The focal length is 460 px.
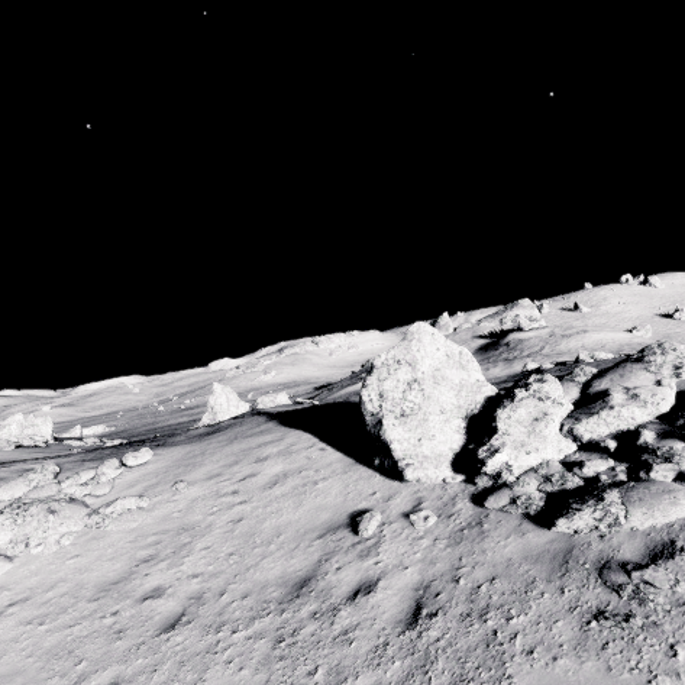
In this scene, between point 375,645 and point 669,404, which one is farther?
point 669,404

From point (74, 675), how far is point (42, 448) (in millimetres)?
25828

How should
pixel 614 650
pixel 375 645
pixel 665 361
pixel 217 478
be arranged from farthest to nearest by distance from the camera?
pixel 217 478 → pixel 665 361 → pixel 375 645 → pixel 614 650

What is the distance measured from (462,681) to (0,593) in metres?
9.76

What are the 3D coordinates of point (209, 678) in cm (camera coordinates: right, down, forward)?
(-188, 478, 615)

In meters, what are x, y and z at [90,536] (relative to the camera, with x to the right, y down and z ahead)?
(-6.14, 4.81, 10.89)

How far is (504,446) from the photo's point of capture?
29.5 ft

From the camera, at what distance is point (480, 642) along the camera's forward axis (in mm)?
5493

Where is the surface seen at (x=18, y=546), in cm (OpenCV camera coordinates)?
(-771, 493, 1059)

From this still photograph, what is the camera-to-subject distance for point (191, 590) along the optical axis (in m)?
8.18

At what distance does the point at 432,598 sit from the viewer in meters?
6.47

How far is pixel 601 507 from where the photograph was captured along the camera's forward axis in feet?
22.5

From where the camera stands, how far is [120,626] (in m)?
7.64

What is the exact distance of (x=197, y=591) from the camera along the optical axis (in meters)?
8.11

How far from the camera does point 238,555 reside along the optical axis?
8904 millimetres

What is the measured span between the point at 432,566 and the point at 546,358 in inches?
2571

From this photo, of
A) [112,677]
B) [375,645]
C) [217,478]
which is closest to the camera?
[375,645]

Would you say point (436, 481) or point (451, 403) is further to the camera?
point (451, 403)

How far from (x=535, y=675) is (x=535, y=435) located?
4.82 metres

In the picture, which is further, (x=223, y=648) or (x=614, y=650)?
(x=223, y=648)

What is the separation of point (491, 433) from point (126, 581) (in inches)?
313

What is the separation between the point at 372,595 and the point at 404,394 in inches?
198

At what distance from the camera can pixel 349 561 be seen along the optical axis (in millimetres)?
7827
